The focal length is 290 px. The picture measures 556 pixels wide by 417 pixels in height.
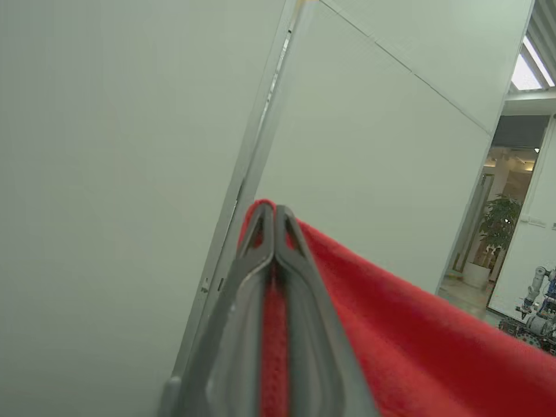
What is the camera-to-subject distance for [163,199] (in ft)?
1.59

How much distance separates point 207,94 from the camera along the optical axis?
481 millimetres

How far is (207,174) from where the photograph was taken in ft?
1.69

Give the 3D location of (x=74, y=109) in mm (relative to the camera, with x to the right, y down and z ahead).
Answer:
(-304, -148, 396)

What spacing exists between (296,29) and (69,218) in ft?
1.74

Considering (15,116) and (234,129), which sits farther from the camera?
(234,129)

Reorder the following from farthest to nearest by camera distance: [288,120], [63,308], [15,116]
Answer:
[288,120], [63,308], [15,116]

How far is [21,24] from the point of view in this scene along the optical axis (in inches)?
13.53

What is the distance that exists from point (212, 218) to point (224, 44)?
12.33 inches

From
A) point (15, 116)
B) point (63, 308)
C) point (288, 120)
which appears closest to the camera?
point (15, 116)

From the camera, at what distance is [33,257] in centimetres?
41.5

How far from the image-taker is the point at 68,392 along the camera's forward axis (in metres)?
0.48

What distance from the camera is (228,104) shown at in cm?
50.3

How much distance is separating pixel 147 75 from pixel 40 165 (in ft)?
0.70

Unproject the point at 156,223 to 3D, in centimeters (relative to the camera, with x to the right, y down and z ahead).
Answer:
(-21.3, 2.7, 48.8)

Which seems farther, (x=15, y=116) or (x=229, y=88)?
(x=229, y=88)

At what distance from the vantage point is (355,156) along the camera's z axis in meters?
0.69

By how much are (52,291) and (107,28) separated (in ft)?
1.39

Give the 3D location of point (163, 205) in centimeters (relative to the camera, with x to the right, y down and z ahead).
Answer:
(-20.1, -0.5, 48.7)

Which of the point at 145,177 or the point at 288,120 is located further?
the point at 288,120

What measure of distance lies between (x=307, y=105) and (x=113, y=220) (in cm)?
43.2

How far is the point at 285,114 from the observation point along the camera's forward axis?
569 mm

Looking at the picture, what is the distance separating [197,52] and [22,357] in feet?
1.93
